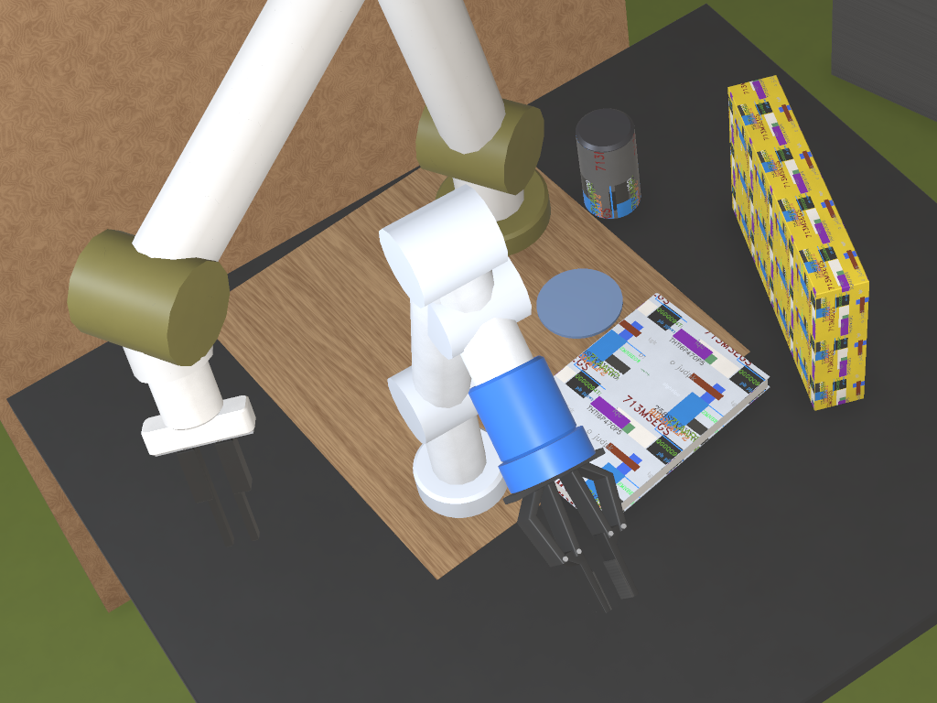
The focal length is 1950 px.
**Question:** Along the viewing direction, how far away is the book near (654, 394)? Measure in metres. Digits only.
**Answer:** 2.07

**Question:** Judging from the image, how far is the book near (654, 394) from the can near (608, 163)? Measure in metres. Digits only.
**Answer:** 0.28

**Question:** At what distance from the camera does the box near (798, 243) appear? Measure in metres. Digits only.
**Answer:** 1.94

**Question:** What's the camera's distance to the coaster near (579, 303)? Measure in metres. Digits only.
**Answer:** 2.17

